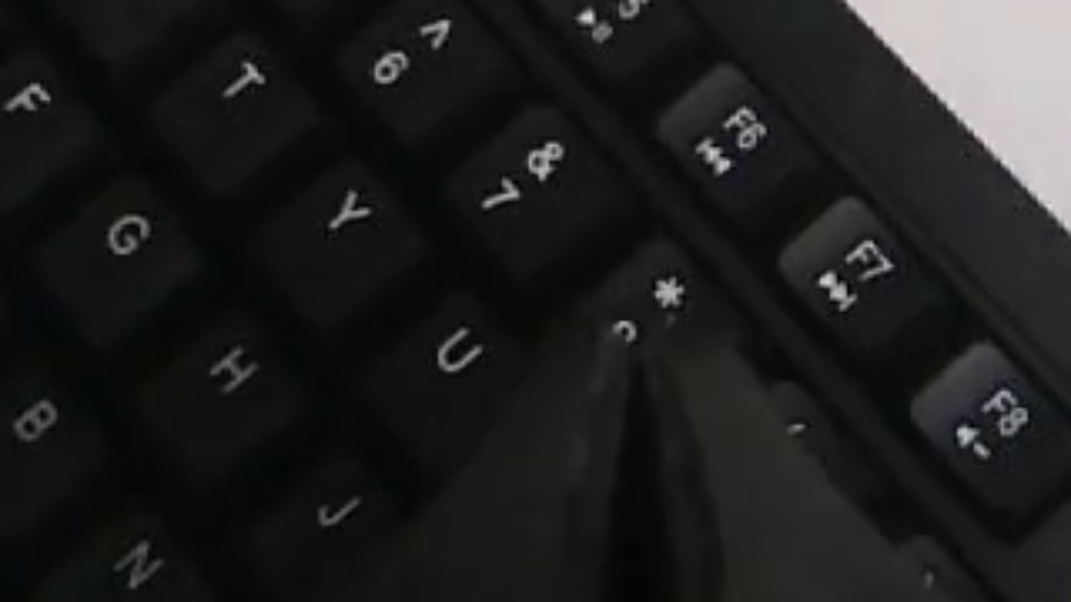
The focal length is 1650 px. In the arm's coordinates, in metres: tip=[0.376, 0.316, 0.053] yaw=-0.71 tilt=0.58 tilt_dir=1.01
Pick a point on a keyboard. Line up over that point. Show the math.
Keyboard: pixel (138, 15)
Going straight down, the gripper lands at: (659, 501)
Error right in the image: about -0.058 m
Error up in the image: about 0.050 m
Image right, in the arm's axes = (cos(yaw), sin(yaw)) = (cos(-0.71), sin(-0.71)) = (0.758, -0.652)
Image up, in the arm's axes = (-sin(yaw), cos(yaw)) = (0.652, 0.758)
Move = error right * image right + error up * image up = -0.058 * (0.758, -0.652) + 0.050 * (0.652, 0.758) = (-0.011, 0.076) m
New position = tip + move = (0.376, 0.316) + (-0.011, 0.076) = (0.365, 0.392) m
Length of the move = sqrt((-0.011)^2 + 0.076^2) = 0.077 m
Lined up already (within 0.02 m)? 0.077 >= 0.02, so no
